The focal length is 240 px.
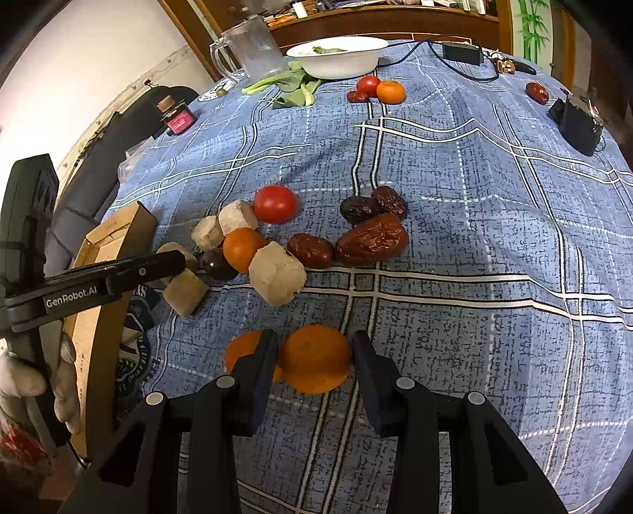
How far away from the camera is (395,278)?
139 mm

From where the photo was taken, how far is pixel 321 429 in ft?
0.38

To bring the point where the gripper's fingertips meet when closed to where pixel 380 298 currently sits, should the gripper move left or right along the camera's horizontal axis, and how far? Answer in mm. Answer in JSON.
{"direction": "right", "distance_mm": 38}

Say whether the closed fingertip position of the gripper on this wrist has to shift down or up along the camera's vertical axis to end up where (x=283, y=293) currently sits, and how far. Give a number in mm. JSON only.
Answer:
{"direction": "up", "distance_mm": 25}

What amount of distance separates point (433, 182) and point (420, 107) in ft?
0.36

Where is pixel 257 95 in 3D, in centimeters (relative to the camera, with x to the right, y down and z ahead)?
(-9.7, -31.4, 33.8)

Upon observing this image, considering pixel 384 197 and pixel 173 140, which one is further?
pixel 173 140

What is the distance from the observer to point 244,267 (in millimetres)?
153

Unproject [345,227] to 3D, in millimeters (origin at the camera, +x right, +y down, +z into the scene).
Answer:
(22, -31, 163)

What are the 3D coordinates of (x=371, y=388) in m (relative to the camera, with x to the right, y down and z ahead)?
(0.020, 0.040, 0.077)

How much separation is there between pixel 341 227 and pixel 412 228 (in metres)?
0.05

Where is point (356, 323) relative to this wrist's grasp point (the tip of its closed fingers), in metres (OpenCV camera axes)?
(0.024, -0.008, 0.005)

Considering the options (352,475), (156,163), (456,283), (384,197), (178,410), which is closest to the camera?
(178,410)

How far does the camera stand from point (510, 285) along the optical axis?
0.339 feet

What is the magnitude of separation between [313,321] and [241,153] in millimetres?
219

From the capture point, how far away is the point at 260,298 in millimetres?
161

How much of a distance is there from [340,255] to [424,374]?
0.08 meters

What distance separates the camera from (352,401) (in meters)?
0.12

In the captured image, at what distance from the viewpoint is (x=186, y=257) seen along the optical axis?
7.17 inches

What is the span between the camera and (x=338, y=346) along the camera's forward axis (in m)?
0.11

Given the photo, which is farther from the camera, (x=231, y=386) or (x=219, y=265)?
(x=219, y=265)

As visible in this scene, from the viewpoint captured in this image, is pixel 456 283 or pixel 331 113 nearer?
pixel 456 283

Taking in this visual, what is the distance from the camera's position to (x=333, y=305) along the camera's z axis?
0.14m

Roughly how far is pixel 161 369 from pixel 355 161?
24.0 cm

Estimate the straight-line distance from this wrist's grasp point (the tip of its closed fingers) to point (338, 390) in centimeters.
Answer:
3.2

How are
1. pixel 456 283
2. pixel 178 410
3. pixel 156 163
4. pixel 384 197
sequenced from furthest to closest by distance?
pixel 156 163 > pixel 384 197 > pixel 456 283 > pixel 178 410

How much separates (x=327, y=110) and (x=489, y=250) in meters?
0.22
